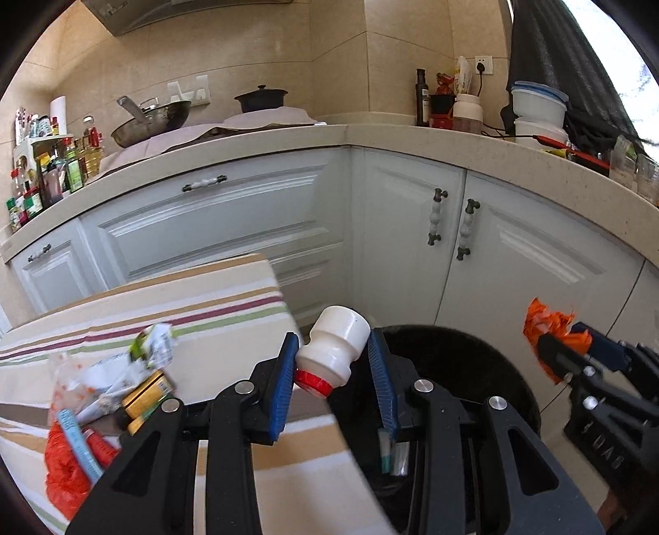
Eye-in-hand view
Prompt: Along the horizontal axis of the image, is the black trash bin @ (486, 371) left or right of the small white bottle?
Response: right

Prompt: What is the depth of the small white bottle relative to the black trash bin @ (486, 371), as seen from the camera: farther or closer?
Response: closer

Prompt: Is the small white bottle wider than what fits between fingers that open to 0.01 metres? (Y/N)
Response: Y

